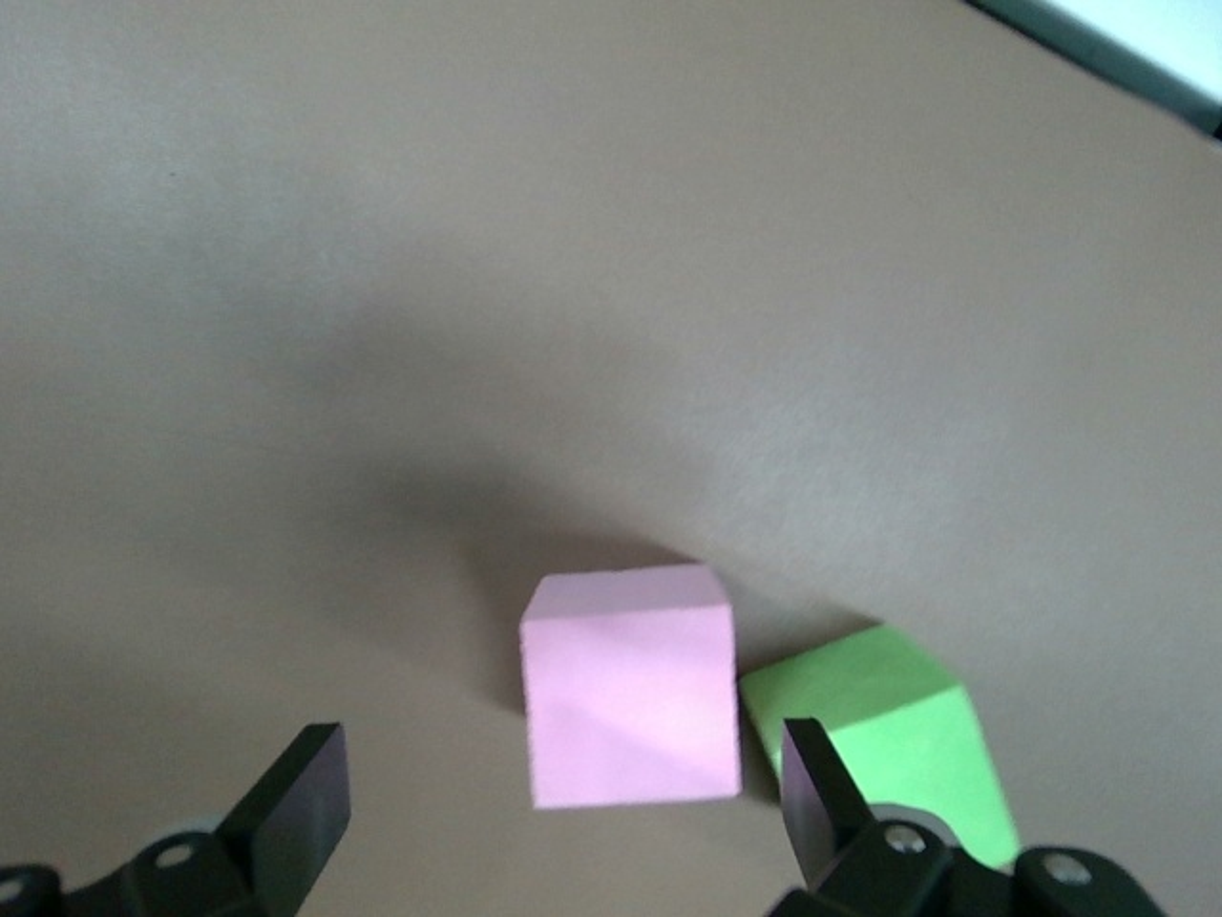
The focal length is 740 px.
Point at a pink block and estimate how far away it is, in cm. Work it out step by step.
Position in the image: (631, 648)
Opposite edges: (526, 694), (734, 678)
Apparent size = sqrt((734 - 526)^2 + (694 - 678)^2) = 209 px
Actual size: about 6.2 cm
Depth = focal length * actual size / apparent size = 740 * 6.2 / 209 = 22.0 cm
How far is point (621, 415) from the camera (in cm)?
27.5
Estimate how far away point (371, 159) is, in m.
0.268
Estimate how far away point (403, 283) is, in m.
0.270
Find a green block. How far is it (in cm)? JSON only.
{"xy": [902, 725], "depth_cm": 22.1}
